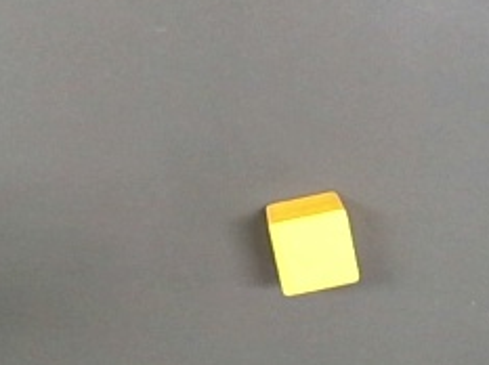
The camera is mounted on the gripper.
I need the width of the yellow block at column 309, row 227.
51 mm.
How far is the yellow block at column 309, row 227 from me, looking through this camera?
516 mm.
